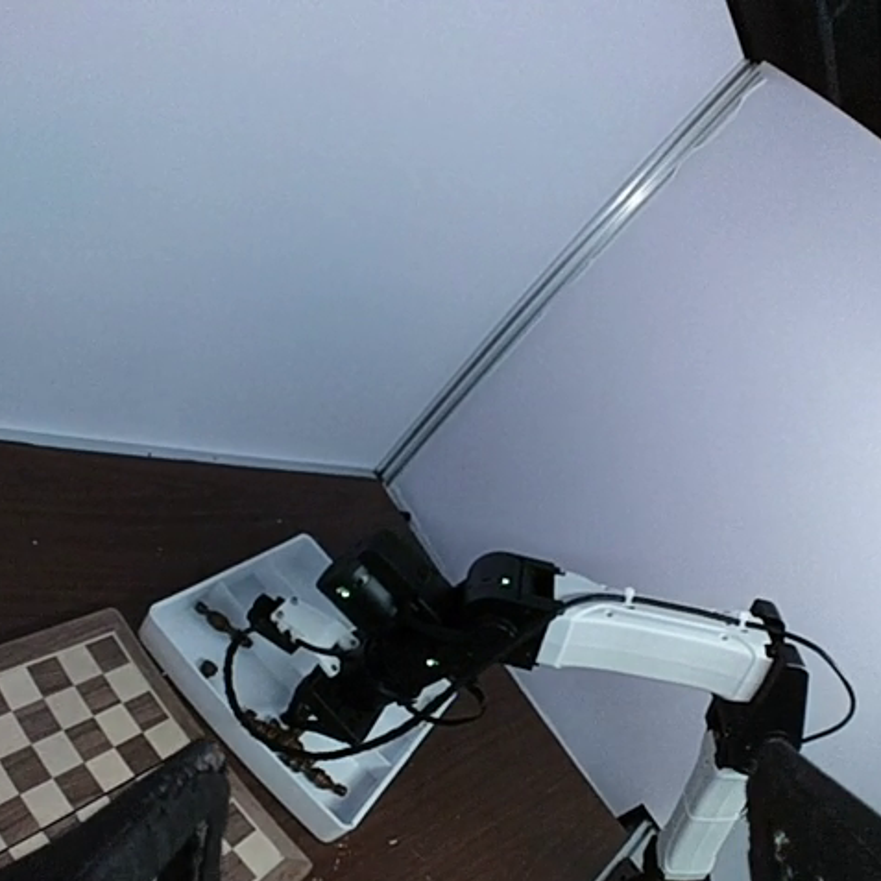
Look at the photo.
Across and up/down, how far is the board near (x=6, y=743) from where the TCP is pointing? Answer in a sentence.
The move is 0.346 meters to the left and 0.232 meters down.
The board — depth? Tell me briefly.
0.325 meters from the camera.
